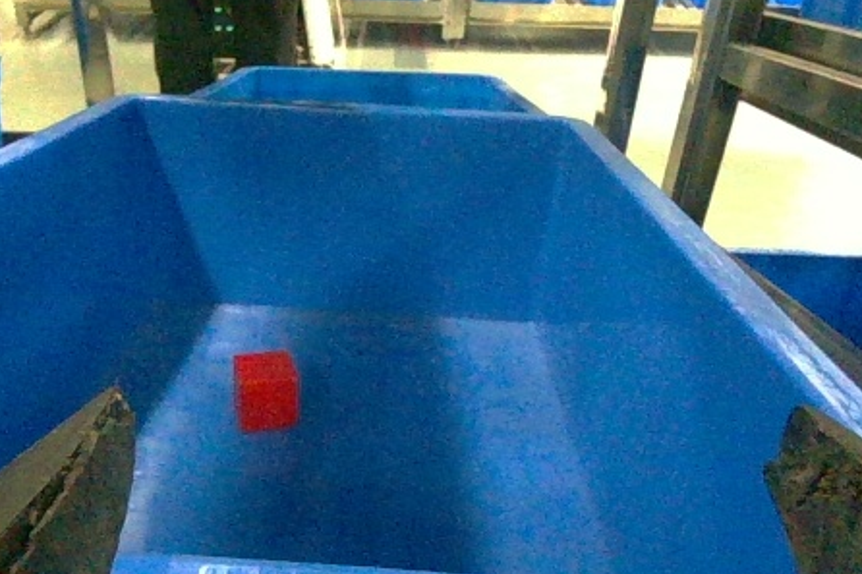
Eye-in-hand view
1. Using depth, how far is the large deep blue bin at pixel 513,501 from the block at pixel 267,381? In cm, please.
15.8 cm.
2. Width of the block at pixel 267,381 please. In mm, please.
37 mm.
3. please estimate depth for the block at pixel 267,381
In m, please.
0.467 m.
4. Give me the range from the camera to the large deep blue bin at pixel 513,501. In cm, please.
43.5 cm.
